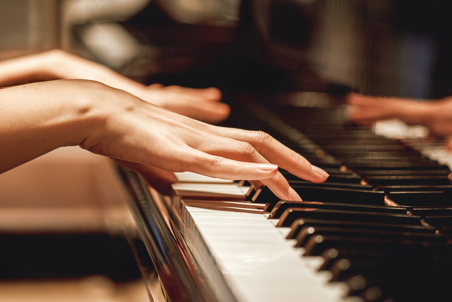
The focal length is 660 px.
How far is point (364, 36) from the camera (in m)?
0.613
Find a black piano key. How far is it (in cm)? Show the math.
Position in the image: (364, 234)
Edge pixels: (298, 233), (446, 237)
Span in pixels = √((446 − 298)² + (237 − 233)²) = 148 px
Real span ≈ 8.3 cm
Depth = focal length × real span ÷ span in pixels = 660 × 8.3 ÷ 148 = 37.0 cm
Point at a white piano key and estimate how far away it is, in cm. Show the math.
Position in the image: (210, 190)
Edge pixels: (172, 188), (247, 191)
Span in pixels = √((247 − 172)² + (191 − 188)²) = 75 px
Real span ≈ 5.2 cm
Depth = focal length × real span ÷ span in pixels = 660 × 5.2 ÷ 75 = 45.8 cm
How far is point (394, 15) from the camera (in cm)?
58.3
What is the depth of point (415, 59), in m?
0.583
